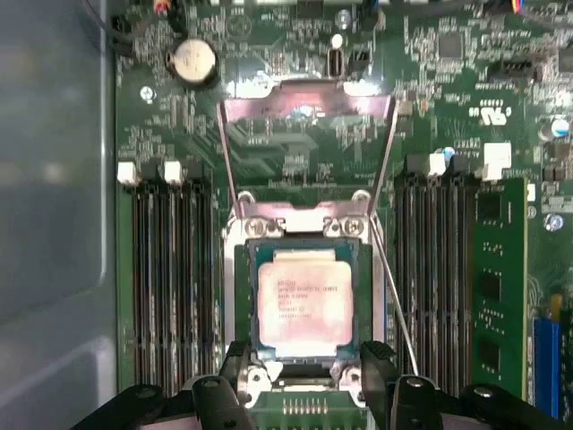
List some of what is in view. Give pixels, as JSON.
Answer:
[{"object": "cpu cover", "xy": [305, 109]}]

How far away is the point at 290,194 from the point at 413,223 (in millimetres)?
60

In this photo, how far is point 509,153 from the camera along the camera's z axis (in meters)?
0.170

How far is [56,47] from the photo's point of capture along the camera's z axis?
0.132 meters

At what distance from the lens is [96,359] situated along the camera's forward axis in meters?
0.160

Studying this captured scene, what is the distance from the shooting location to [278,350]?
163mm

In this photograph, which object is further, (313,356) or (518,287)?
(313,356)

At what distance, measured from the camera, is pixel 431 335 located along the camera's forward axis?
16.8cm

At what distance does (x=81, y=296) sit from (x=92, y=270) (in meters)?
0.013

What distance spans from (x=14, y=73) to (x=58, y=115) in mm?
22

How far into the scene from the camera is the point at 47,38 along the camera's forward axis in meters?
0.127

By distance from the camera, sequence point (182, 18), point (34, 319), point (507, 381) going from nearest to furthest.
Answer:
1. point (34, 319)
2. point (507, 381)
3. point (182, 18)

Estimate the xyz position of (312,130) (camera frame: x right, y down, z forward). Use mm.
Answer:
(13, -42, 171)

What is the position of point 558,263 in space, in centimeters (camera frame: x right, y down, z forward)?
(13.2, 2.2, 17.0)

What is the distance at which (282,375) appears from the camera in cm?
16.8

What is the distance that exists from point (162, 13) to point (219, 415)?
0.575 feet

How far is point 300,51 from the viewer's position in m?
0.171

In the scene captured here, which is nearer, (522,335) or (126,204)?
(522,335)
